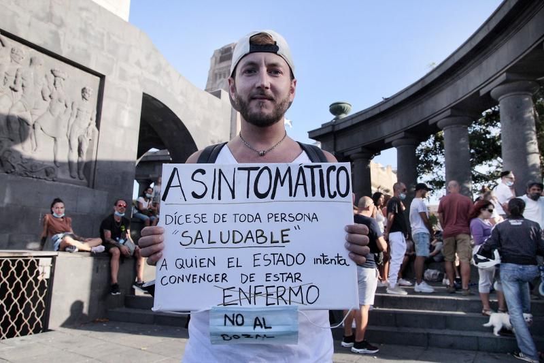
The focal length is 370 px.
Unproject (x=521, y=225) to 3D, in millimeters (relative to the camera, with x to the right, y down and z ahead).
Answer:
(3721, 648, 5539)

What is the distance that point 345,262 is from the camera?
1707mm

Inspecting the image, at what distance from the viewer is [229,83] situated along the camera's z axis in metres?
2.10

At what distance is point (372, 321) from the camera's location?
266 inches

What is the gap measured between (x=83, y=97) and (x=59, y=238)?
4748 mm

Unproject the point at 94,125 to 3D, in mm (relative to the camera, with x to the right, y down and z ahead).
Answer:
(-5245, -1651, 11016)

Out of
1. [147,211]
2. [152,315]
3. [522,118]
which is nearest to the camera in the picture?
[152,315]

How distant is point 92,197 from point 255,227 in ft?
33.7

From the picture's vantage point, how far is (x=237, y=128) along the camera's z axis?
55.9 ft

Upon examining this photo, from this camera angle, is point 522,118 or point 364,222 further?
point 522,118

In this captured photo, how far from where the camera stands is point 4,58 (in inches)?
352

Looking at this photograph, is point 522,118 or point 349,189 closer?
point 349,189

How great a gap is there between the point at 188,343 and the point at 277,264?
0.55 m

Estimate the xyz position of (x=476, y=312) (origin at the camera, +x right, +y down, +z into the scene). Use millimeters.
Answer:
(3643, 2340, 6633)

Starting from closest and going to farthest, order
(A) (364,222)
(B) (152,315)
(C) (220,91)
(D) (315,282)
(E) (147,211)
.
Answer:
(D) (315,282)
(A) (364,222)
(B) (152,315)
(E) (147,211)
(C) (220,91)

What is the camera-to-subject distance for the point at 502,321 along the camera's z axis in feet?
19.1

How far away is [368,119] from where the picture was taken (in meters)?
17.4

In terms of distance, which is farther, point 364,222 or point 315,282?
point 364,222

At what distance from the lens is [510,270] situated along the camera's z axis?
548 centimetres

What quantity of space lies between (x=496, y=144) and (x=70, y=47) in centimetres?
1818

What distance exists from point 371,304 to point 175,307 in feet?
15.7

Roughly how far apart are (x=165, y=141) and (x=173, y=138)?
0.47 m

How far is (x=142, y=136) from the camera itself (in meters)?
17.8
